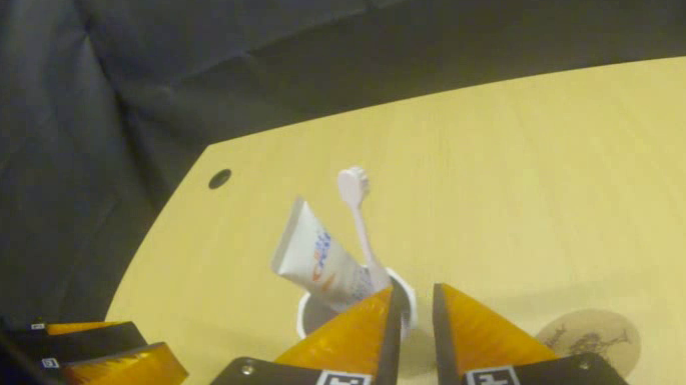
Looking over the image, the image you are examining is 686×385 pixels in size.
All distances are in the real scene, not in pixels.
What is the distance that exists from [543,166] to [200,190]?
1.835ft

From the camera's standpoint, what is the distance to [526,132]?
1.124ft

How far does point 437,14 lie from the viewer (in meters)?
0.401

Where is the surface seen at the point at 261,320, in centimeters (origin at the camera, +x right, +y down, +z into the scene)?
(-8.5, 14.2, 29.7)

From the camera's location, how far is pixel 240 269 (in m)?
0.370

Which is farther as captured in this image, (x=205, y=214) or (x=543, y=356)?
(x=205, y=214)

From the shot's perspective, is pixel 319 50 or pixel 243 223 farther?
pixel 319 50

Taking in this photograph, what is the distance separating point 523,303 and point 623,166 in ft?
0.625

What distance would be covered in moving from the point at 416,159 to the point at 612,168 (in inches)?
9.05

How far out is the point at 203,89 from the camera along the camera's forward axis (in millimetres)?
667

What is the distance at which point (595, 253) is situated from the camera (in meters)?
0.199

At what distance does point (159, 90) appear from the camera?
0.707m

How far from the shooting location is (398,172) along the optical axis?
0.392 meters

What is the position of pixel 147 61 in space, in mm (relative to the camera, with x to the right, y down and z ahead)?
(-494, -341, 639)

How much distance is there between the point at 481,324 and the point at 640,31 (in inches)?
21.53

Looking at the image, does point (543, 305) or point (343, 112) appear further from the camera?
point (343, 112)

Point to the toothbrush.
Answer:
(356, 216)

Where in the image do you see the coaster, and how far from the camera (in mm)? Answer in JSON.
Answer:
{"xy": [591, 339], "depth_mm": 154}

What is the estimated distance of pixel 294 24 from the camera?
485mm
